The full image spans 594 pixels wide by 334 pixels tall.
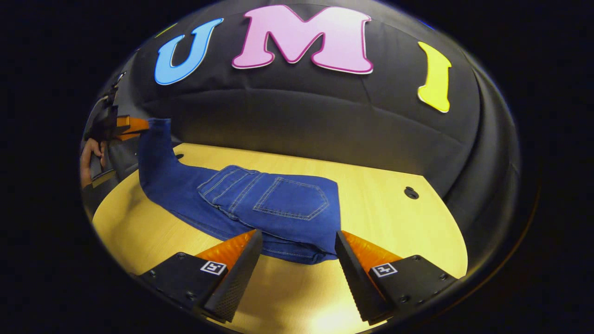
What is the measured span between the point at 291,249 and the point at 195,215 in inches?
7.96

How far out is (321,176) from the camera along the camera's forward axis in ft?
1.396

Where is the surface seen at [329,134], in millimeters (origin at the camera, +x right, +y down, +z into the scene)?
(94, -121, 428)

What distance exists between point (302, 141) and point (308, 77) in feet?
0.744

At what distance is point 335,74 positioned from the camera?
0.290 meters

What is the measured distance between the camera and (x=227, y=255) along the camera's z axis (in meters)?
0.087

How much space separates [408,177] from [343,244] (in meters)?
0.501

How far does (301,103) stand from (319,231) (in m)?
0.351

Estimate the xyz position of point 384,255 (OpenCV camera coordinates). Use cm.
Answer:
(6.6, 7.4, 8.2)

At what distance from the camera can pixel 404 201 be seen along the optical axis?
13.39 inches

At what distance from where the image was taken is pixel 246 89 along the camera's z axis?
34.5cm

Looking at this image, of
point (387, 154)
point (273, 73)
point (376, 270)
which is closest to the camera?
point (376, 270)

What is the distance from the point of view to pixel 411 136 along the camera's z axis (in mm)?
363

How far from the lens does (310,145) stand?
0.471 meters

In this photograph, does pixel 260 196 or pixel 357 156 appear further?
pixel 357 156

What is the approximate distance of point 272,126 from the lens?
43.6 centimetres

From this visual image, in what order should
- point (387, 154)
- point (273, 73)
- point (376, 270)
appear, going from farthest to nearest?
1. point (387, 154)
2. point (273, 73)
3. point (376, 270)

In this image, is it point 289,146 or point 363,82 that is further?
point 289,146

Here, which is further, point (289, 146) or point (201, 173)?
point (289, 146)

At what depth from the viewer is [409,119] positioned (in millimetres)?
328

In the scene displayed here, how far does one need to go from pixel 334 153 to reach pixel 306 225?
0.311 meters

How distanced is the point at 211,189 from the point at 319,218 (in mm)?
226

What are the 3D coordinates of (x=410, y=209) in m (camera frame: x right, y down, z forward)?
(0.310, 0.123, 0.308)
